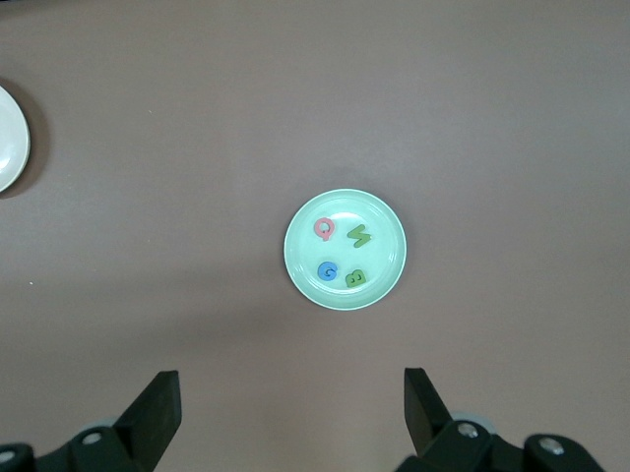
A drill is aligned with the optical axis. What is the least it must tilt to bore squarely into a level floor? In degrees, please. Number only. 5
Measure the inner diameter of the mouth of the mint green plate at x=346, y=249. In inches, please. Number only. 7.3
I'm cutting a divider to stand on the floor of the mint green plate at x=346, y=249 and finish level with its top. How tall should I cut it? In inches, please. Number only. 0.8
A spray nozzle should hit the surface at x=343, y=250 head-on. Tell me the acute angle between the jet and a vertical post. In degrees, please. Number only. 1
